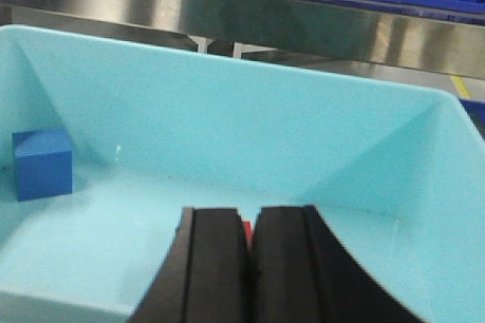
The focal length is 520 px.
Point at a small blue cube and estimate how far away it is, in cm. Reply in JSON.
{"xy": [43, 170], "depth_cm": 34.5}
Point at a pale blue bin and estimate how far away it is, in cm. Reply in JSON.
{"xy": [161, 135], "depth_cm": 38.4}
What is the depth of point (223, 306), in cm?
7.9
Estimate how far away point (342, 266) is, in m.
0.088
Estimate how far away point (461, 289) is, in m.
0.269
